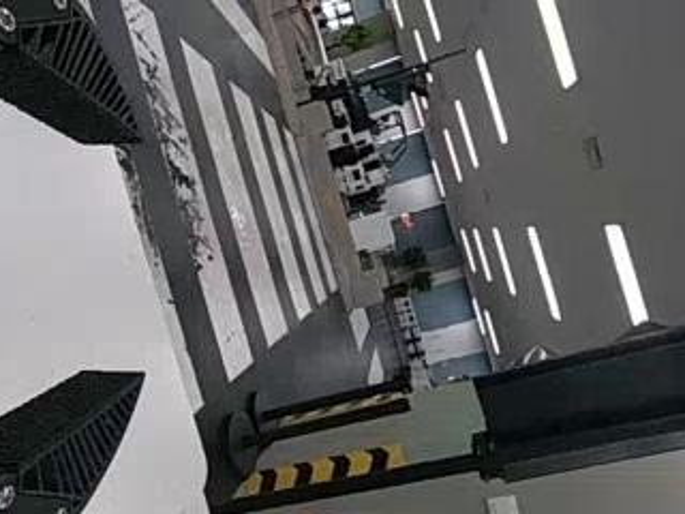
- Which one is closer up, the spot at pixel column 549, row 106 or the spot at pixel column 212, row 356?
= spot at pixel column 212, row 356
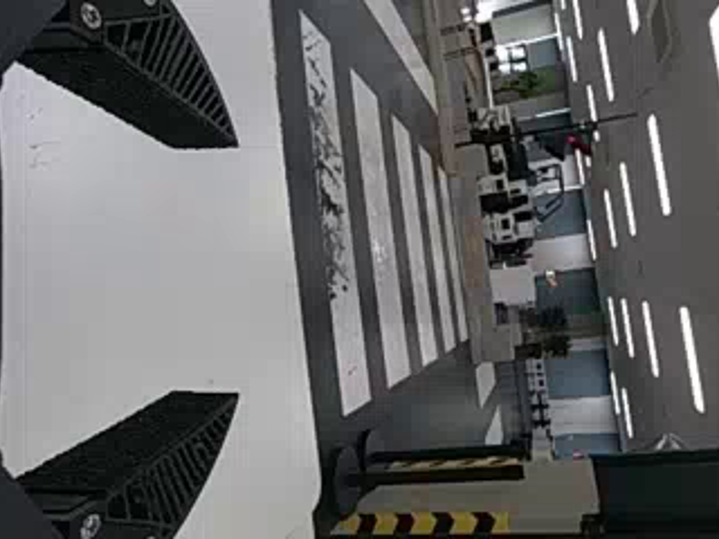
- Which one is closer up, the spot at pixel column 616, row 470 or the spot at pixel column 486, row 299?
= spot at pixel column 616, row 470
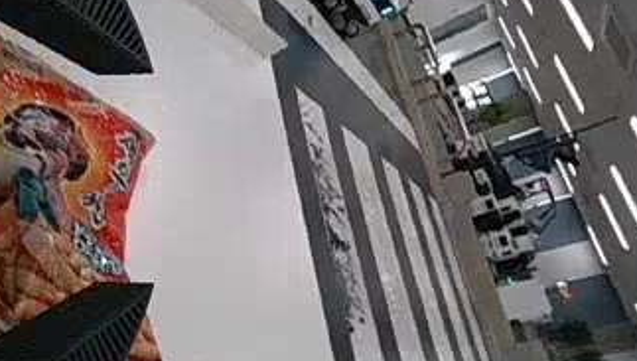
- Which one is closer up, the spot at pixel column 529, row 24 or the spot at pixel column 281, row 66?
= spot at pixel column 281, row 66
